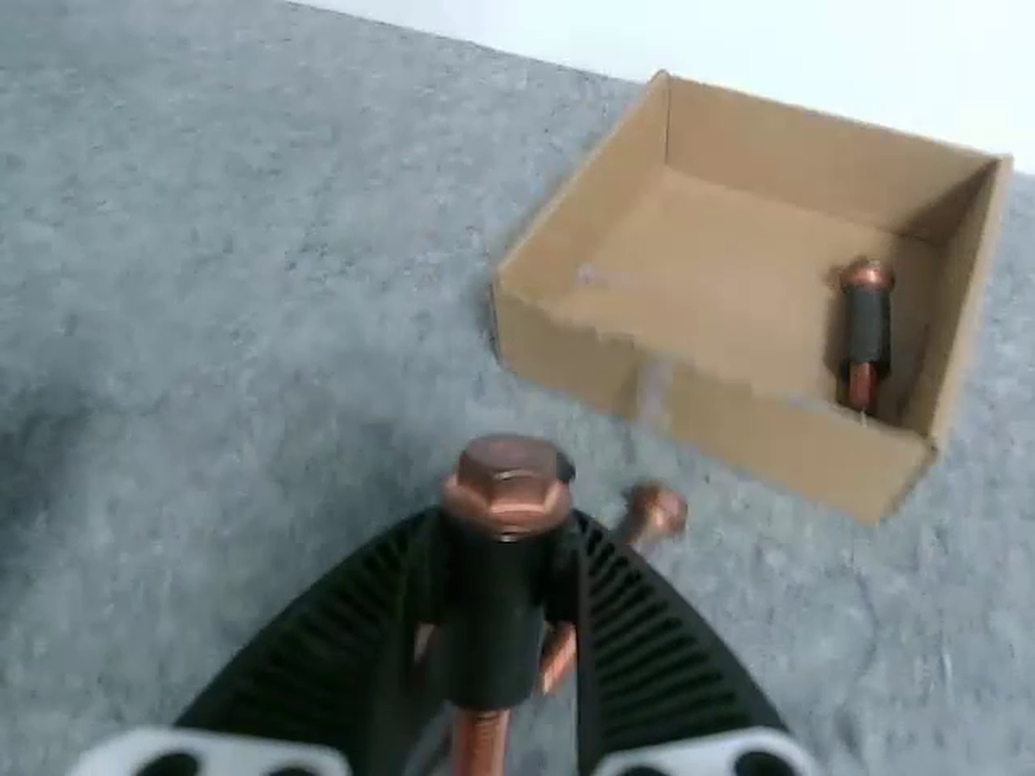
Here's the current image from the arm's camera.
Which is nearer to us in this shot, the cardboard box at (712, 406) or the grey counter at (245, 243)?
The closer one is the cardboard box.

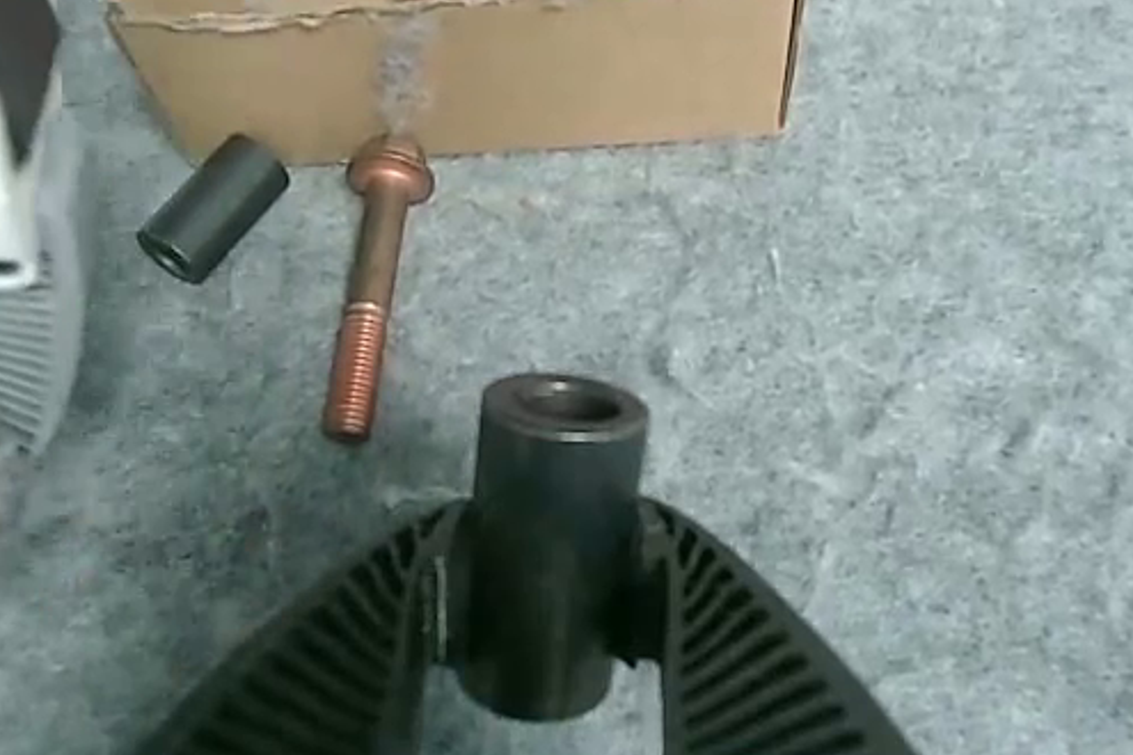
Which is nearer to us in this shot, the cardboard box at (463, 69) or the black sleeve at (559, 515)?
The closer one is the black sleeve.

